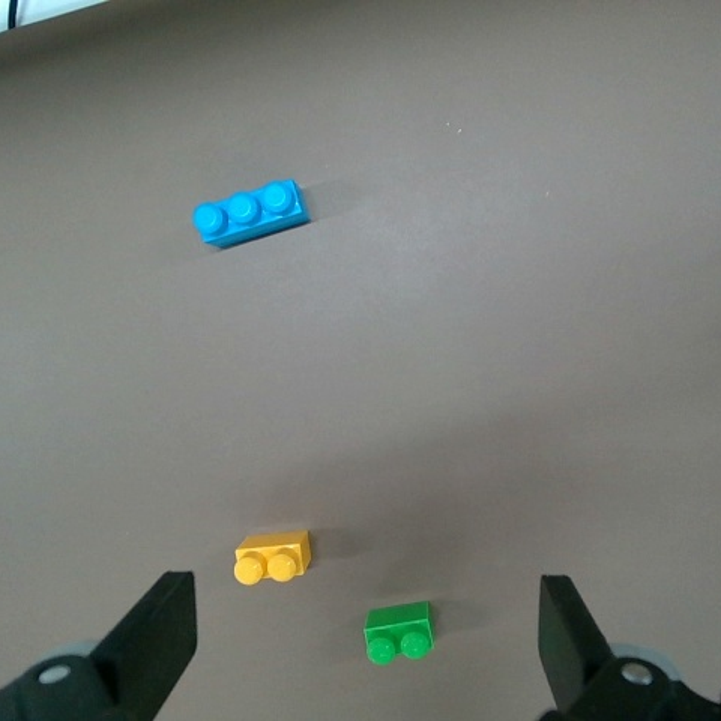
Query: In an unmirrored copy of the camera image, which side of the blue three-stud brick at column 271, row 209 would the green two-stud brick at column 397, row 630 appear on: right or left?
1. right
2. left
Result: 1
Query: Suppose the photo is turned upside down. Does the green two-stud brick at column 397, row 630 end up nearer the bottom than the blue three-stud brick at column 271, row 209?
1. yes
2. no
Result: 2
Query: In the camera image, does the small orange-yellow plastic block at column 280, row 556 fail to be on the gripper's left?
1. no
2. yes
Result: 1
Query: Is it true or false that the blue three-stud brick at column 271, row 209 lies on the side of the green two-stud brick at column 397, row 630 opposite the left?
1. false
2. true
Result: 1
Query: In OpenGL-style texture coordinates with v = 0 at the bottom of the image, which has the smaller v, the small orange-yellow plastic block at column 280, row 556 or the blue three-stud brick at column 271, row 209?
1. the blue three-stud brick
2. the small orange-yellow plastic block
Result: 2
